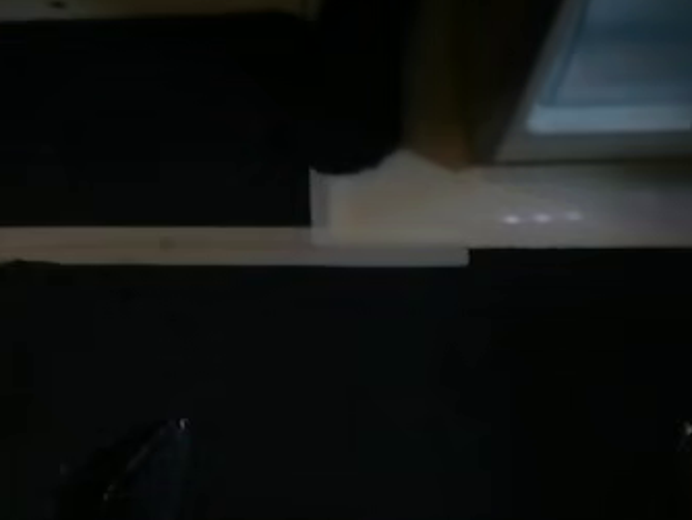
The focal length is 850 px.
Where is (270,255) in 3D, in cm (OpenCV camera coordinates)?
(-4.3, -0.2, 48.8)

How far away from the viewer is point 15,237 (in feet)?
1.580

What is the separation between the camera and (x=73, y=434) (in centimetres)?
45.9

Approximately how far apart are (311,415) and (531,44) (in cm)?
22.4

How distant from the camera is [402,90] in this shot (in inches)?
20.33

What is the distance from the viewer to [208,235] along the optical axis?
48.9 cm

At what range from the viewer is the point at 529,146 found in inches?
18.41

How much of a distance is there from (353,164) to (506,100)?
0.112 metres

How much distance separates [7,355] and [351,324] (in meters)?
0.191

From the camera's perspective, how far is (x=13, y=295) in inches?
18.67

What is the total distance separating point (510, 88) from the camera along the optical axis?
1.341ft

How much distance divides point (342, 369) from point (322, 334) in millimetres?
23

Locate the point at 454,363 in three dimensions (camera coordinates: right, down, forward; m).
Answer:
(0.061, 0.058, 0.472)

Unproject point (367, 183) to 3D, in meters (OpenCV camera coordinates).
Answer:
(0.013, -0.044, 0.501)

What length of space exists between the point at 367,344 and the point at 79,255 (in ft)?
0.555

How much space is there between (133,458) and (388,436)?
14.98 inches

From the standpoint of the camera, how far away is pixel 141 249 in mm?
484

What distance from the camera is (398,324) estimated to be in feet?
1.570
